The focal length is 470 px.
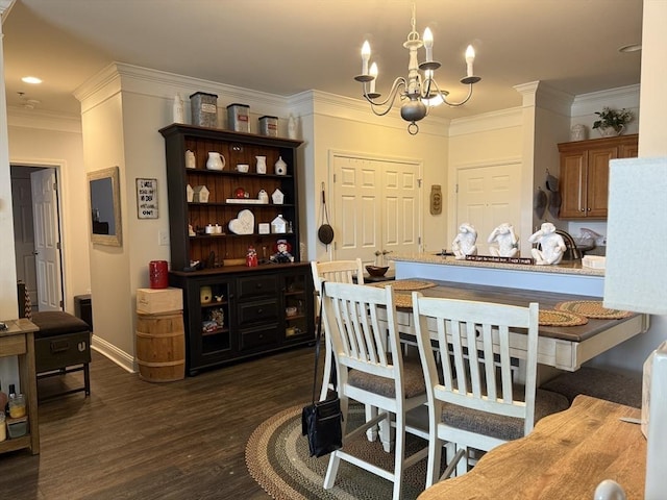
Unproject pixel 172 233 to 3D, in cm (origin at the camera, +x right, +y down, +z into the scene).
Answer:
(-145, -15, 423)

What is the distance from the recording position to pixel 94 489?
231 centimetres

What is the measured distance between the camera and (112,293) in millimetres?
4453

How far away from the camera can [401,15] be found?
9.86ft

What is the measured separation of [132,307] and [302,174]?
2.18 m

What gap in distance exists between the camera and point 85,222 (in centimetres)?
590

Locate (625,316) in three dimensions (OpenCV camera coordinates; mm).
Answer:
(1329, 301, 2133)

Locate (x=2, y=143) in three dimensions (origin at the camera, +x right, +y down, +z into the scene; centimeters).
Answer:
(-193, -62, 274)

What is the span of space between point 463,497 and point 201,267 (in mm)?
3611

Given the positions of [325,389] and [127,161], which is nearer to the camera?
[325,389]

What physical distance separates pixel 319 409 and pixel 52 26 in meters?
3.02

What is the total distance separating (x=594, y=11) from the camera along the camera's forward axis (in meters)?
2.99

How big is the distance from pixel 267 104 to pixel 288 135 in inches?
15.2

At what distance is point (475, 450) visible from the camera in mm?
2359

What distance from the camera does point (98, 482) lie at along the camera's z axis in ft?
7.78

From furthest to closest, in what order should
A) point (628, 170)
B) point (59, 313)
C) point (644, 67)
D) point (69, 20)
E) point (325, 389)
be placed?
point (59, 313)
point (69, 20)
point (325, 389)
point (644, 67)
point (628, 170)

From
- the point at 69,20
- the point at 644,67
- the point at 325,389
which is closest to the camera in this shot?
the point at 644,67

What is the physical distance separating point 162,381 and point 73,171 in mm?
3408

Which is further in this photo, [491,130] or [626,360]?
[491,130]

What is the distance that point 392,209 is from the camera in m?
5.76

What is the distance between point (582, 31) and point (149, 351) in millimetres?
4046

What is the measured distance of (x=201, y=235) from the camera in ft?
13.9

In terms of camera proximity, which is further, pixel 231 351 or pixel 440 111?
pixel 440 111
